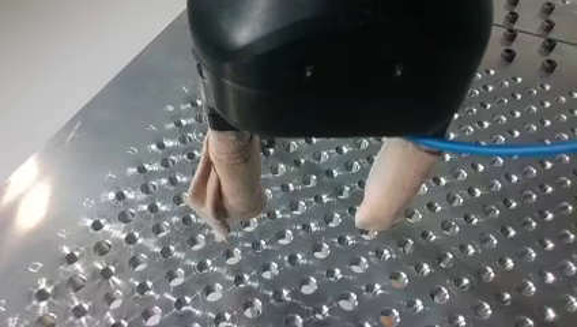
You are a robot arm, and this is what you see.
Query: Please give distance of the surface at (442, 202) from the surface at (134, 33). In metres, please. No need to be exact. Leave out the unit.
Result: 0.25
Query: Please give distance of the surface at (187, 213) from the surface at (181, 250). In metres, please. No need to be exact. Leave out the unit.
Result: 0.02
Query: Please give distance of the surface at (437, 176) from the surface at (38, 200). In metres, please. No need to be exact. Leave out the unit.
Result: 0.22
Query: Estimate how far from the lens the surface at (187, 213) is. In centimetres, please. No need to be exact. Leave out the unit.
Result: 22
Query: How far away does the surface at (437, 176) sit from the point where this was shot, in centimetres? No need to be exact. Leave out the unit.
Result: 25
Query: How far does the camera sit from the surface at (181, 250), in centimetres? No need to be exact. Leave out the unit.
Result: 21
